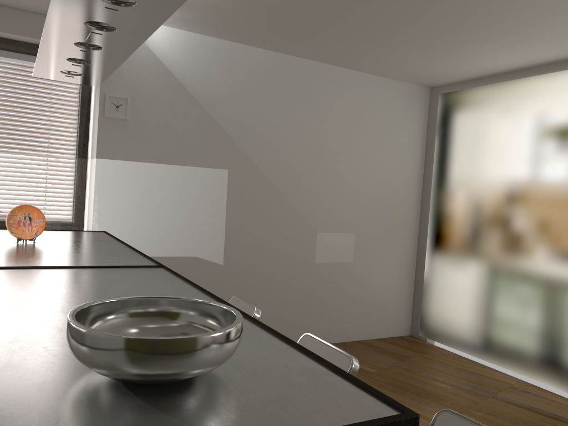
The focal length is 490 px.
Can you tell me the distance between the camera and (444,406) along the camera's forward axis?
3.61m

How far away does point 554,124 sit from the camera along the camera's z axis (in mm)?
4130

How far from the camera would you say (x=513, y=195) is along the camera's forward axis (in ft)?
14.6

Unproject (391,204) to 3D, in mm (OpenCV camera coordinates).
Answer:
(1151, -92, 5249)

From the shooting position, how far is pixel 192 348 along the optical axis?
2.55 feet

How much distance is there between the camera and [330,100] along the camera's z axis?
15.7 feet

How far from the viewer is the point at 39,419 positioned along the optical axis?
0.69 meters

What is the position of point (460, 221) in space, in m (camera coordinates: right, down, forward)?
(1.78, 0.09, 4.94)

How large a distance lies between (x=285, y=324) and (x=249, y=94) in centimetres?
217

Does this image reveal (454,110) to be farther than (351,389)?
Yes

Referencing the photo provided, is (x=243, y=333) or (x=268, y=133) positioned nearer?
(x=243, y=333)

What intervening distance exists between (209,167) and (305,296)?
5.19 feet

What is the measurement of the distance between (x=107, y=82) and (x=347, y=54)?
2049 mm

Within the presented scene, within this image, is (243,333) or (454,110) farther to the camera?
(454,110)

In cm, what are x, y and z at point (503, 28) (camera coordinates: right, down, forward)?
(155, -131, 348)

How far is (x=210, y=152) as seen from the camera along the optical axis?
166 inches

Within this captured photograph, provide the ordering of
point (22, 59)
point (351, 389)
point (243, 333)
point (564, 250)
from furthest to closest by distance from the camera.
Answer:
point (564, 250) > point (22, 59) > point (243, 333) > point (351, 389)

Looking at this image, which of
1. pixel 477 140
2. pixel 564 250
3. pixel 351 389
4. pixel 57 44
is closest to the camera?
pixel 351 389

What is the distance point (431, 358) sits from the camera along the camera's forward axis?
4745mm

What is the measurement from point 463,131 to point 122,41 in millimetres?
3975

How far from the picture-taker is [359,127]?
4970 mm

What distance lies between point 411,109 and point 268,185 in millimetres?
1918

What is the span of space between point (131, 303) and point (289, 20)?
122 inches
